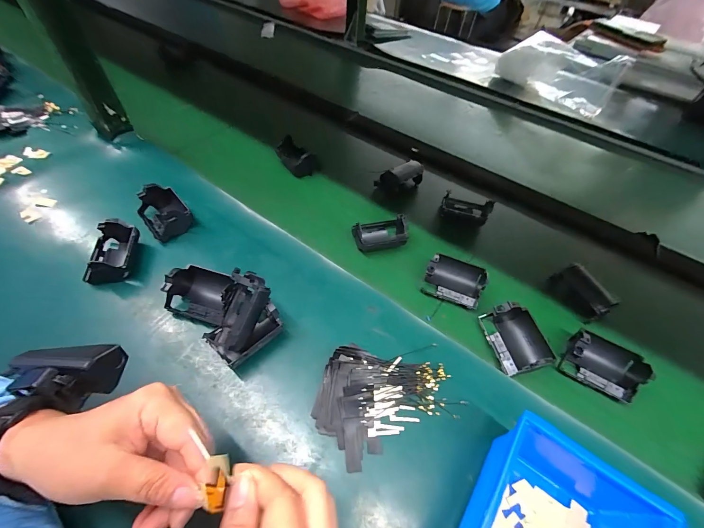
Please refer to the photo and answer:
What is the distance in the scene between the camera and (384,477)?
0.271m

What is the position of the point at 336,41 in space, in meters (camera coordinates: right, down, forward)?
(-0.046, -0.651, 0.904)

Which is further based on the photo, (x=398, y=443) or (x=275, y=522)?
(x=398, y=443)

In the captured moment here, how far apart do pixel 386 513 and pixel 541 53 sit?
3.242ft

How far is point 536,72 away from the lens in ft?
2.605

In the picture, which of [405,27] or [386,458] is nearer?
[386,458]

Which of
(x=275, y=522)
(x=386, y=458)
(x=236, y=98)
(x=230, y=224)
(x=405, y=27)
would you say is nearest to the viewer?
(x=275, y=522)

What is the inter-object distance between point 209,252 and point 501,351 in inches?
14.87

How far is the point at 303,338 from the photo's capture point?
0.336 m

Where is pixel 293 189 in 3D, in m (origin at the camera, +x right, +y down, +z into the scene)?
(-0.097, -0.124, 0.516)

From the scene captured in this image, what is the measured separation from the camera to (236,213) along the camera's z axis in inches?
16.95

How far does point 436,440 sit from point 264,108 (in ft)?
2.346

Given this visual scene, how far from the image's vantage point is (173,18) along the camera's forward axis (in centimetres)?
111.3

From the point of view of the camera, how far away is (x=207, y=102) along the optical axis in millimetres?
734

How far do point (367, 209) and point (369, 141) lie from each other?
0.214 meters

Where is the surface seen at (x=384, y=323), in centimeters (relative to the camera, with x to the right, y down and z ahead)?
(3.7, 6.8, 35.1)

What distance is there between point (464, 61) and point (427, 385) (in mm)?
948

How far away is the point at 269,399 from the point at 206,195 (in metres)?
0.311

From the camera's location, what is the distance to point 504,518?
0.252 m

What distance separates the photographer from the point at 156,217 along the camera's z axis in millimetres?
426

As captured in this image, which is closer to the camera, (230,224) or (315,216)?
(230,224)

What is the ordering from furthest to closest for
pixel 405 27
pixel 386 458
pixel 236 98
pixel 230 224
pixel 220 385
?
pixel 405 27 > pixel 236 98 > pixel 230 224 > pixel 220 385 > pixel 386 458

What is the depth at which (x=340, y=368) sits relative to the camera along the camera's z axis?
11.89 inches
